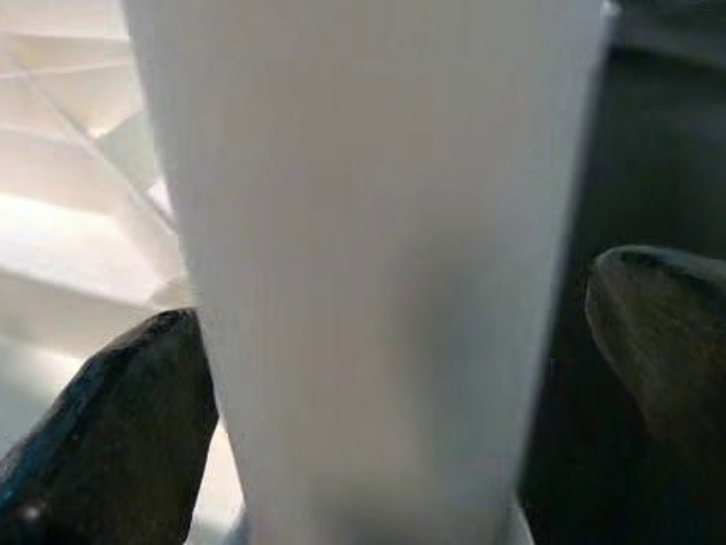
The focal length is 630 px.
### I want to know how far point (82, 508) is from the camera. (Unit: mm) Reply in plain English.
The distance from the camera to point (82, 508) is 62 millimetres.

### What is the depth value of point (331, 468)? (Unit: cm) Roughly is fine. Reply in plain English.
Point (331, 468) has a depth from the camera of 8 centimetres.

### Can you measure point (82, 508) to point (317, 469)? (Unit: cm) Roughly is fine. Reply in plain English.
The Euclidean distance from point (82, 508) to point (317, 469) measures 3 centimetres.

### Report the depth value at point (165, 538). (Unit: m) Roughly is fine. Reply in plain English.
Looking through the camera, point (165, 538) is about 0.08 metres away.

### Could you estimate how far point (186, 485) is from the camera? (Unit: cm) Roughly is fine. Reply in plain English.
The distance between the lens and point (186, 485) is 8 centimetres.

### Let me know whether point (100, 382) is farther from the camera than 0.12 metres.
No

